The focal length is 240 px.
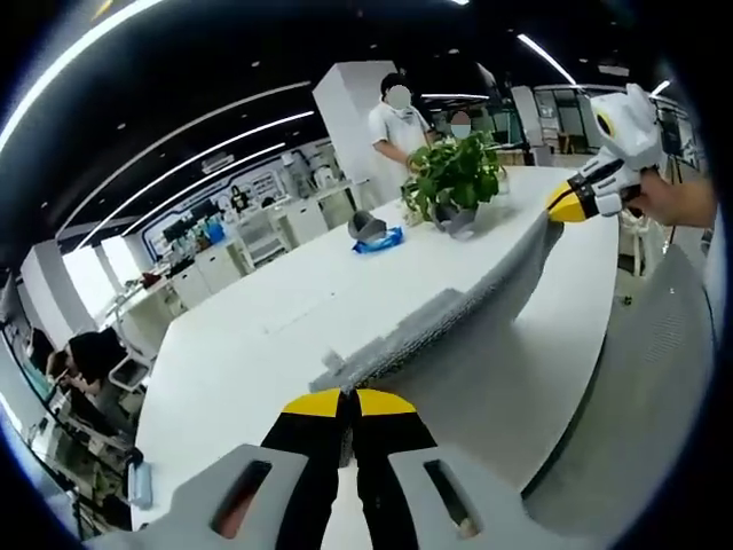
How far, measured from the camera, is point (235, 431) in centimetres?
33.2

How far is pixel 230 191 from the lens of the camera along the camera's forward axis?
5.28 metres

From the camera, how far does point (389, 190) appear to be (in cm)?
312.7

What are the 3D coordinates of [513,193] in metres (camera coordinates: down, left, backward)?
(-0.395, -0.715, -0.895)

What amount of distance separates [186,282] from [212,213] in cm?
357.7

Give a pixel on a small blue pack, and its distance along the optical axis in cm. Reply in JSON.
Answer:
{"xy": [381, 243], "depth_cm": 79.1}

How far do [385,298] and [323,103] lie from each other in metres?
4.11

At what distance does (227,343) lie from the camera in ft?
1.98

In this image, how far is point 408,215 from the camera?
0.87 metres

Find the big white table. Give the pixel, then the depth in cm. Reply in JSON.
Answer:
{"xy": [263, 355], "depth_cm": 50.8}

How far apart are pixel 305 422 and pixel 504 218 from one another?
2.812ft

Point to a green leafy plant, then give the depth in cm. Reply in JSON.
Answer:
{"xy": [455, 174], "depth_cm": 65.8}

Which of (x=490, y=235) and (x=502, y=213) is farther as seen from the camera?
(x=502, y=213)

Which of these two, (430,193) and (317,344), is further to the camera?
(430,193)

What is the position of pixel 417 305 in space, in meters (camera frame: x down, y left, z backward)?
(0.054, -0.123, -0.490)

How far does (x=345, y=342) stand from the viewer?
0.47 meters

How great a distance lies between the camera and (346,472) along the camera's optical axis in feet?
0.78

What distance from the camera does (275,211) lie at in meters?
2.92

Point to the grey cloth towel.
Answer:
(458,327)

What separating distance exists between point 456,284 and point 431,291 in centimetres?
5.9

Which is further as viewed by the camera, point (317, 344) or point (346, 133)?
point (346, 133)
